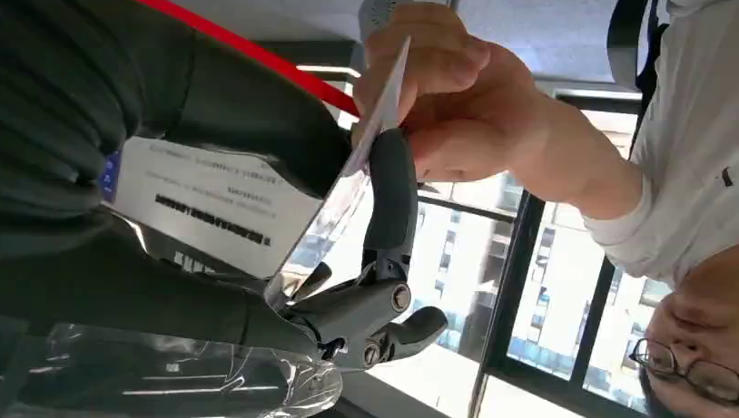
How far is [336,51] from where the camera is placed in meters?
3.137

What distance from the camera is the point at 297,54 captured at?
3333mm

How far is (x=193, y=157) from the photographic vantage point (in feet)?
12.985

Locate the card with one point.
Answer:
[346, 184]

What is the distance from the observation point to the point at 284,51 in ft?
11.147

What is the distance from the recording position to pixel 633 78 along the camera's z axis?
860 mm
